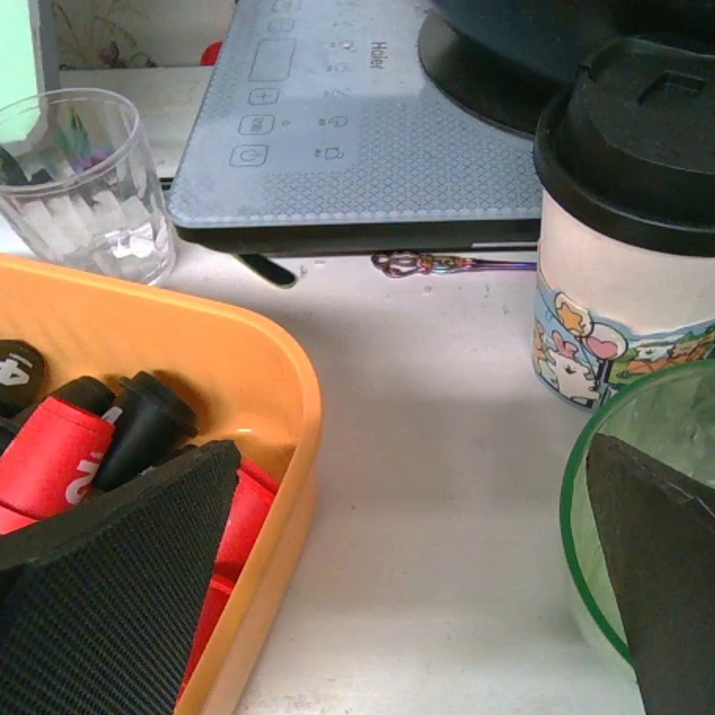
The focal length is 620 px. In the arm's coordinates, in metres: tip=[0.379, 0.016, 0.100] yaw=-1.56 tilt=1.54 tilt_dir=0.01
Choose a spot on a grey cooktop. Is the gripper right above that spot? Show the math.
Grey cooktop: pixel (324, 126)
Where the gripper would land: (408, 590)
Gap right in the image ≈ -0.040 m
Gap up in the image ≈ 0.208 m
Image right, in the arm's axes = (cos(yaw), sin(yaw)) = (cos(-1.56), sin(-1.56)) = (0.011, -1.000)
Image up, in the arm's axes = (-sin(yaw), cos(yaw)) = (1.000, 0.011)
Move = gap right × image right + gap up × image up = -0.040 × (0.011, -1.000) + 0.208 × (1.000, 0.011) = (0.208, 0.042) m
Target = tip + move = (0.379, 0.016) + (0.208, 0.042) = (0.587, 0.058) m
Distance to move = √(0.208² + 0.042²) = 0.212 m
Lined up (within 0.02 m)? 0.212 ≥ 0.02, so no
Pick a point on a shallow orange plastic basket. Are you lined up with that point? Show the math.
Shallow orange plastic basket: pixel (241, 370)
Where the gripper would land: (408, 590)
Gap right in the image ≈ -0.062 m
Gap up in the image ≈ 0.070 m
Image right, in the arm's axes = (cos(yaw), sin(yaw)) = (cos(-1.56), sin(-1.56)) = (0.011, -1.000)
Image up, in the arm's axes = (-sin(yaw), cos(yaw)) = (1.000, 0.011)
Move = gap right × image right + gap up × image up = -0.062 × (0.011, -1.000) + 0.070 × (1.000, 0.011) = (0.069, 0.063) m
Target = tip + move = (0.379, 0.016) + (0.069, 0.063) = (0.448, 0.079) m
Distance to move = √(0.069² + 0.063²) = 0.093 m
Lined up (within 0.02 m)? 0.093 ≥ 0.02, so no
